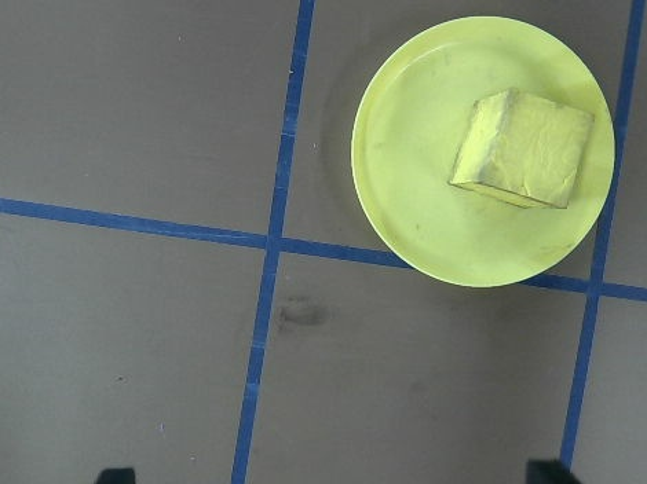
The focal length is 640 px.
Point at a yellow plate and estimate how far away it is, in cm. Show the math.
Position in the image: (465, 238)
Endpoints: (482, 17), (482, 285)
Size in the image = 285 - 17 = 268 px
True size ~ 18.5 cm
Depth = focal length * true size / size in the image = 640 * 18.5 / 268 = 44.2 cm
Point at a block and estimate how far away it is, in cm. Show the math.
Position in the image: (521, 151)
Endpoints: (468, 131), (578, 167)
Size in the image = sqrt((578 - 468)**2 + (167 - 131)**2) = 116 px
True size ~ 7.4 cm
Depth = focal length * true size / size in the image = 640 * 7.4 / 116 = 40.8 cm
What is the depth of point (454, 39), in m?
0.445
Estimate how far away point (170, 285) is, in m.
0.448
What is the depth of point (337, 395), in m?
0.459
